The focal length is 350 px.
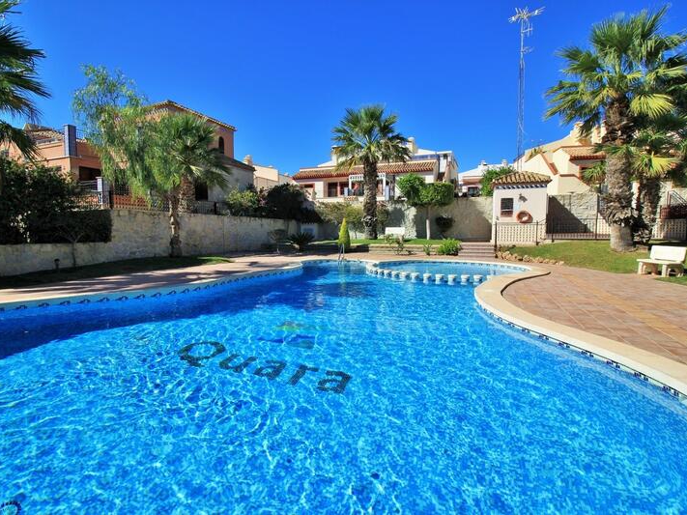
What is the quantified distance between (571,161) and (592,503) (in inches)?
1347

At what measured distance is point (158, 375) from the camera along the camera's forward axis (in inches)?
197

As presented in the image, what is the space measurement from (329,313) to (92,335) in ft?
16.1

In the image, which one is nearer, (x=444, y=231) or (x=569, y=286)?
(x=569, y=286)

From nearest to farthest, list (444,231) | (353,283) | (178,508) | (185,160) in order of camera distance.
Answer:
1. (178,508)
2. (353,283)
3. (185,160)
4. (444,231)

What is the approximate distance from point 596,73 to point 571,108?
4.75ft

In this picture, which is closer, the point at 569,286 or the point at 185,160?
the point at 569,286

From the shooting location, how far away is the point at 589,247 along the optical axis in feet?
53.5

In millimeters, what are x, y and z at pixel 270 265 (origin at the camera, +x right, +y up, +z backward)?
(-3247, -332, -15409)

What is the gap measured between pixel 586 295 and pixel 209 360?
865 cm

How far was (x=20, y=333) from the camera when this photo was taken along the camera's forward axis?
21.8 feet

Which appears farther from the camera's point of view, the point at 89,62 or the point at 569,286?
the point at 89,62

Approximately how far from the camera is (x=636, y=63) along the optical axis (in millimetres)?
13809

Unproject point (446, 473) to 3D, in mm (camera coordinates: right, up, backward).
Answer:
(911, -1920, -3181)

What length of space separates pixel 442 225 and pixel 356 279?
49.9 feet

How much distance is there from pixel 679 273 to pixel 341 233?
13.3 m

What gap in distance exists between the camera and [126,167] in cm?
1374

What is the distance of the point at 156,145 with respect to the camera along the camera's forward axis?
13.8m

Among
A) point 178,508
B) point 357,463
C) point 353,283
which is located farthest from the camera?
point 353,283

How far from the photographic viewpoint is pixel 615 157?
1428cm

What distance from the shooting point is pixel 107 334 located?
6.74 meters

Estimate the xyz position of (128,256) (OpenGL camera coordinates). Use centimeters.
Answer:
(-945, 5, -1521)

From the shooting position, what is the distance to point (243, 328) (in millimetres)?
7377
